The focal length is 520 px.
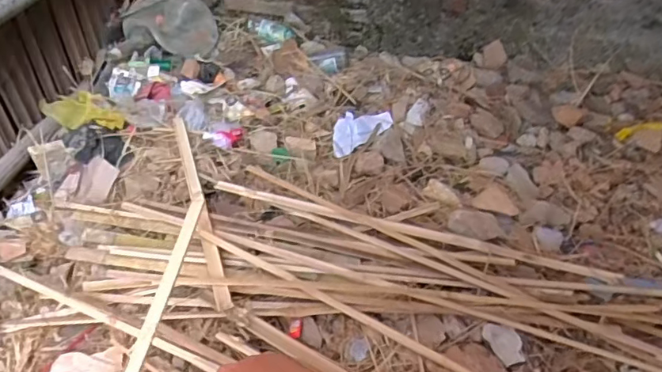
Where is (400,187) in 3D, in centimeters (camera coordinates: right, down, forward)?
(15.3, 0.3, 114.7)

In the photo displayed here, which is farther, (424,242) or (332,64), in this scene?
(332,64)

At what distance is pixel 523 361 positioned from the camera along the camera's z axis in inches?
33.85

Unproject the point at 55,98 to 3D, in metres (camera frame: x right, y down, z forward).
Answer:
(-0.674, -0.214, 1.272)

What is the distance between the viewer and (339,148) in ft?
3.954

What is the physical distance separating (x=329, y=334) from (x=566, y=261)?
1.518 ft

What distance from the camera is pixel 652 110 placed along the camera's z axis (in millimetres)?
1402

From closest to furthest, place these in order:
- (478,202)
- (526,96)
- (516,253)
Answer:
(516,253) < (478,202) < (526,96)

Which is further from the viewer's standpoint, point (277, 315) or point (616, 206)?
point (616, 206)

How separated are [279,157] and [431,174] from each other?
0.343m

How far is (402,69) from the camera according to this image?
1.487m

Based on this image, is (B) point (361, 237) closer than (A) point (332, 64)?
Yes

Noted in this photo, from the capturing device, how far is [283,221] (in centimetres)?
103.7

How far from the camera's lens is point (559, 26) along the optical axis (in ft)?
4.924

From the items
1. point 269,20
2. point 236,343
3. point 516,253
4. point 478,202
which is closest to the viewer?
point 236,343

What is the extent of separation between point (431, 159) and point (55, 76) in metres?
0.933

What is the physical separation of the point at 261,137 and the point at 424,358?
0.613 metres

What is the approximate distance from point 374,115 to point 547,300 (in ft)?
2.019

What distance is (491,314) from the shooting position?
881 millimetres

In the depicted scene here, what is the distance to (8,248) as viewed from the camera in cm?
95.5

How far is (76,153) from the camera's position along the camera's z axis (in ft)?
3.831

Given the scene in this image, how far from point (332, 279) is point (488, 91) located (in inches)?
30.43

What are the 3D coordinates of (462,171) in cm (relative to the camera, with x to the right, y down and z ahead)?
(29.7, -3.3, 117.9)
